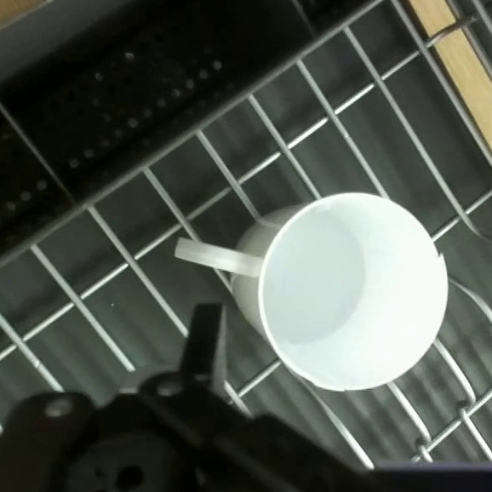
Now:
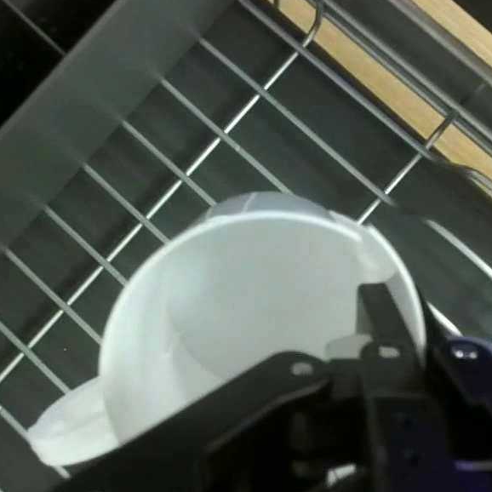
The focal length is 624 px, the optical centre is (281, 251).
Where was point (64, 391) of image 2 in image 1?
[111, 351]
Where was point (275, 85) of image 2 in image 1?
[389, 78]
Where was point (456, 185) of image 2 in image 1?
out of view
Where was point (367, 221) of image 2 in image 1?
[437, 232]
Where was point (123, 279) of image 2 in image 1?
[199, 244]
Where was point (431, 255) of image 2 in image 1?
[482, 275]
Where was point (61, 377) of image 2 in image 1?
[108, 335]
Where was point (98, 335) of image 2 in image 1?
[160, 298]
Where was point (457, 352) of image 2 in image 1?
on the gripper
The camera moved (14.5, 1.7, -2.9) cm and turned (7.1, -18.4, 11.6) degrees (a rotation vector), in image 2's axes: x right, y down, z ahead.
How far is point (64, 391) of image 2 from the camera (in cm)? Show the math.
Same point in image 1: (111, 351)
Lens distortion: small
Corrected for the turn = (111, 351) rotated by (-7.1, 18.4, -11.6) degrees = (344, 441)
Disparity in x = 344 - 64 = 280 px
Pixels from centre = 344 - 281 = 63 px
Depth = (focal length · move right - pixels from centre · move ahead) / disparity = (624 · 14.5 - 63 · (-2.9)) / 280 = (9048 - (-182.7)) / 280 = 9230.7 / 280 = 33.0 cm
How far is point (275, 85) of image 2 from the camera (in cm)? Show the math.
Same point in image 1: (389, 78)
Lens distortion: small
Corrected for the turn = (389, 78) rotated by (-7.1, 18.4, -11.6) degrees = (573, 105)
Disparity in x = 573 - 275 = 298 px
Pixels from centre = 573 - 281 = 292 px
Depth = (focal length · move right - pixels from centre · move ahead) / disparity = (624 · 14.5 - 292 · (-2.9)) / 298 = (9048 - (-846.8)) / 298 = 9894.8 / 298 = 33.2 cm
